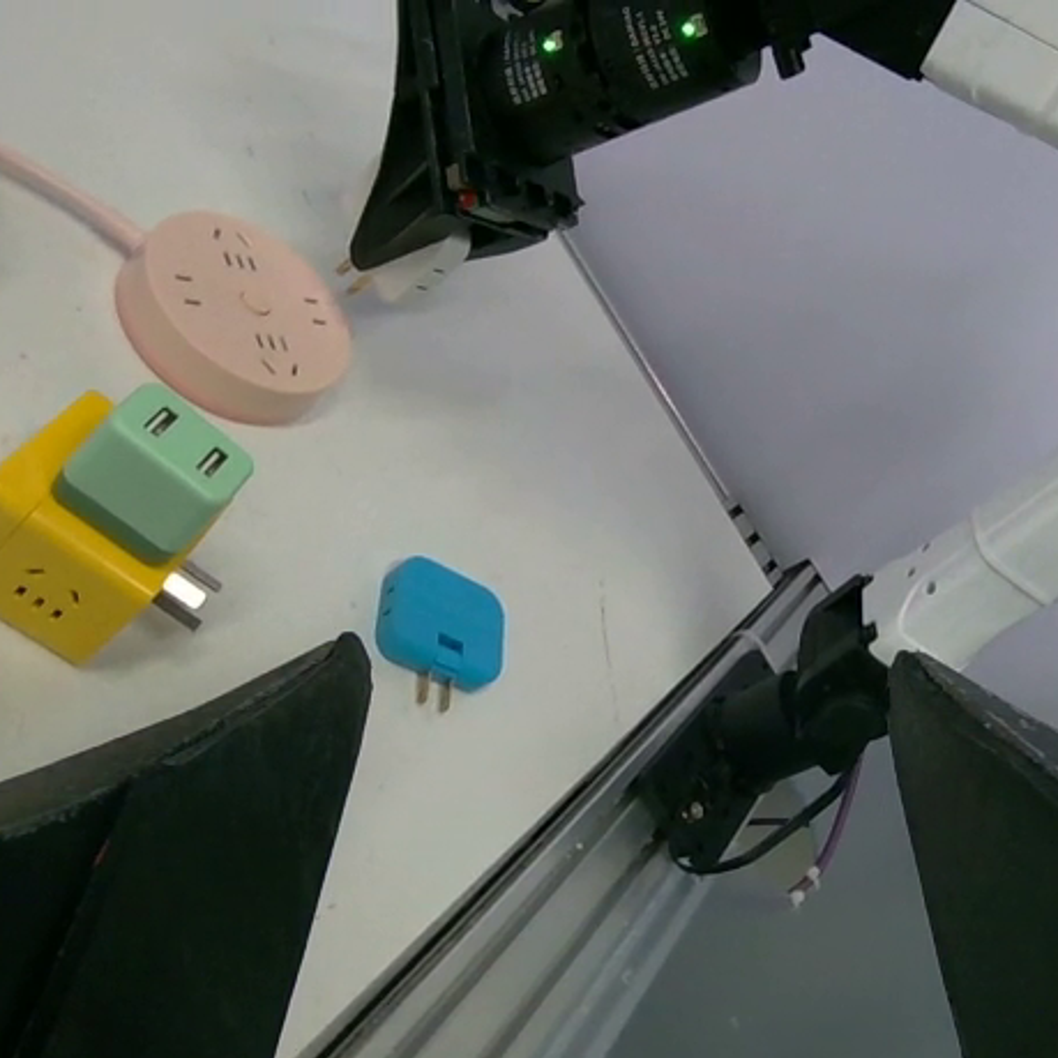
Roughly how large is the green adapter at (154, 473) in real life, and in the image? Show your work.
Actual size ≈ 4.8 cm
Endpoints: (104, 534), (202, 417)
Size in the image = √((202 - 104)² + (534 - 417)²) = 153 px
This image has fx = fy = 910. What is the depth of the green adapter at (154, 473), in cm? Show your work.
Distance = focal length × actual size / size in the image = 910 × 4.8 / 153 = 28.5 cm
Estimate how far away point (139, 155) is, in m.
0.445
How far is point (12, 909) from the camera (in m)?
0.068
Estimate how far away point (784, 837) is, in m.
0.561
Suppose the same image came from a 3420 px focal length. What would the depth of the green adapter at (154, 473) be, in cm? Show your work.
Distance = focal length × actual size / size in the image = 3420 × 4.8 / 153 = 107.3 cm
